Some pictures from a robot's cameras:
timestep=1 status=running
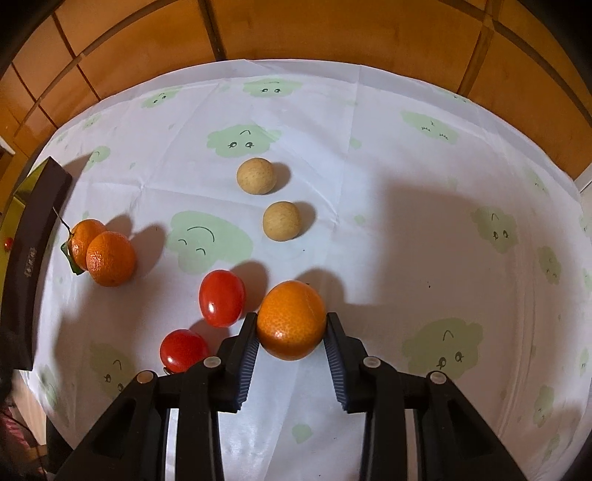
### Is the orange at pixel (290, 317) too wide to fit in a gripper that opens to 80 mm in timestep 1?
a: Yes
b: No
b

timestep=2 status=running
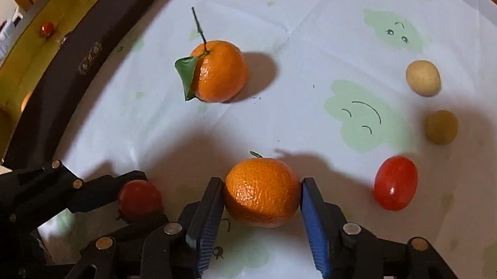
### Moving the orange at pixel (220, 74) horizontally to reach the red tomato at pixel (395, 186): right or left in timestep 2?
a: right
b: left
a

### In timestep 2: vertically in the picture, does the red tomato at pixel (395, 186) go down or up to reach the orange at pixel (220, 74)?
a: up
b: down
a

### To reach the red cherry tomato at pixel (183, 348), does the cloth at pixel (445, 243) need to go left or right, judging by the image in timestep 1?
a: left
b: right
a

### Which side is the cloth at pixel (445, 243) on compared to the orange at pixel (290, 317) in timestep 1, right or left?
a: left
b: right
b

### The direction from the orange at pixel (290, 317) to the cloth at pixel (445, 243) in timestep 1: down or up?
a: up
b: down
a

